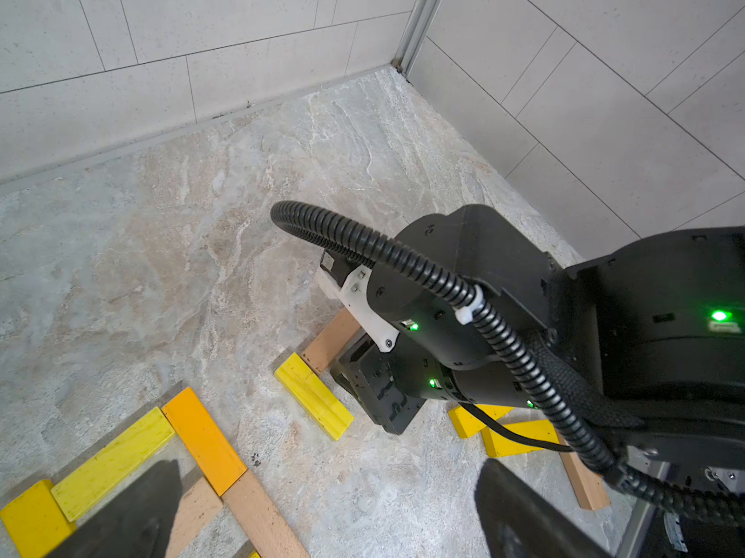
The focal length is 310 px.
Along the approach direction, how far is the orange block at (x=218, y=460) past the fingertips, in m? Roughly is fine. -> 0.12 meters ahead.
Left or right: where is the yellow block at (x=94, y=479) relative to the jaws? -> That's left.
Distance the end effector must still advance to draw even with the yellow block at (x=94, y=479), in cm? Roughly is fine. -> 10 centimeters forward.
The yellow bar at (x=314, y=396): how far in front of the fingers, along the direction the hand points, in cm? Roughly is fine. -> 18 centimeters more.
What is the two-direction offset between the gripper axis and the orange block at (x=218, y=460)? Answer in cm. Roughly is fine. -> In the gripper's frame, pointing the fingers straight at the orange block at (x=218, y=460) calls for a shift of 10 centimeters left and 16 centimeters down.
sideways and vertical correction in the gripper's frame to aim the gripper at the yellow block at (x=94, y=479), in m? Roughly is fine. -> It's 0.19 meters left and 0.15 meters down in the gripper's frame.
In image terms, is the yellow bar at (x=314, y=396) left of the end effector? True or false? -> true
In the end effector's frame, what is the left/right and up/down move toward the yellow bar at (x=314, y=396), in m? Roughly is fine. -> The alignment correction needed for the yellow bar at (x=314, y=396) in the gripper's own frame is 0.01 meters left and 0.14 meters down.
